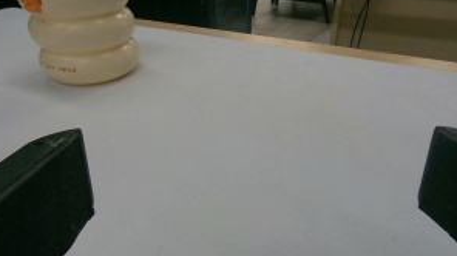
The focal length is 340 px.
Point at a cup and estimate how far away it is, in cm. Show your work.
Position in the image: (79, 26)
Edge pixels: (30, 33), (133, 17)
Span in pixels = √((133 − 30)² + (33 − 17)²) = 104 px
True span ≈ 9.9 cm
Distance from the camera = focal length × true span / span in pixels = 340 × 9.9 / 104 = 32.4 cm
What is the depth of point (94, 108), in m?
0.301
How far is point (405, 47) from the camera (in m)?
1.364
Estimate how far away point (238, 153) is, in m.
0.241
